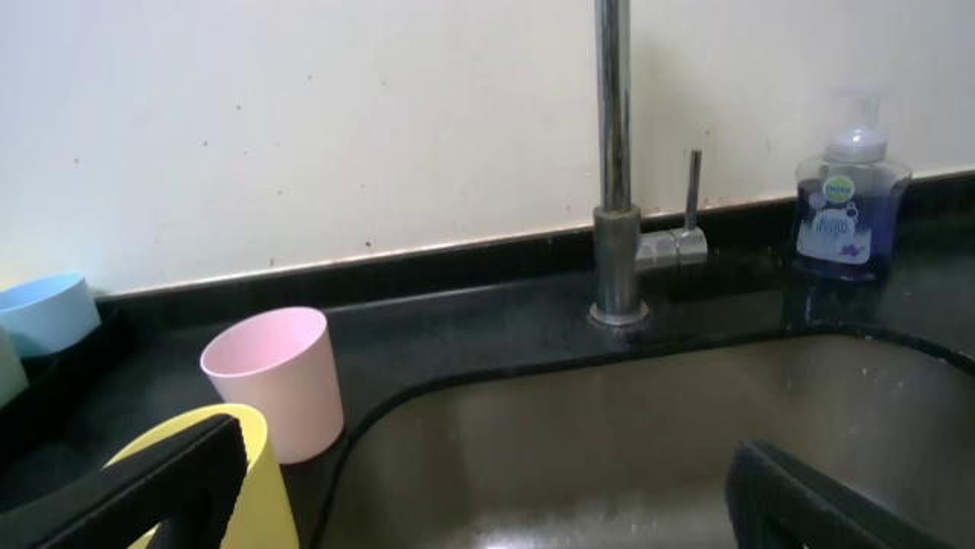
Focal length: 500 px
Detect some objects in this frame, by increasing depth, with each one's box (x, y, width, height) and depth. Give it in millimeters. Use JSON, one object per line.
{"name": "pink cup", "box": [201, 308, 143, 156], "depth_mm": 290}
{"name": "metal faucet", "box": [590, 0, 118, 326], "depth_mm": 401}
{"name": "black tray", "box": [0, 308, 134, 160], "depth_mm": 414}
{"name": "soap dispenser bottle", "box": [792, 90, 119, 191], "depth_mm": 417}
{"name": "brown sink", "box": [321, 336, 654, 213], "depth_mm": 423}
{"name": "light blue cup", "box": [0, 273, 101, 85], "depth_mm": 427}

